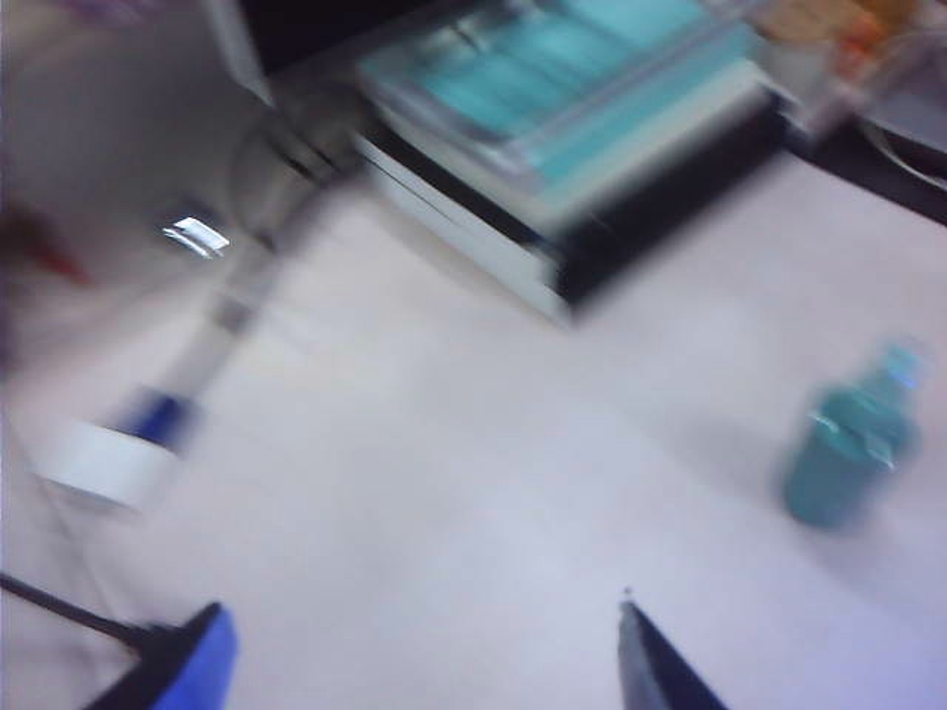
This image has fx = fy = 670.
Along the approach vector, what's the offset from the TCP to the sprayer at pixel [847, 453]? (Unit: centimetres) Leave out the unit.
19.3
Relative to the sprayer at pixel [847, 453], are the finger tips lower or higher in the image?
lower
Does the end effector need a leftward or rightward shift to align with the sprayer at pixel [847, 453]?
right
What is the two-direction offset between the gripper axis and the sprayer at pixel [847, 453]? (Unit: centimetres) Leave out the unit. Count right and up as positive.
17.7, -11.4
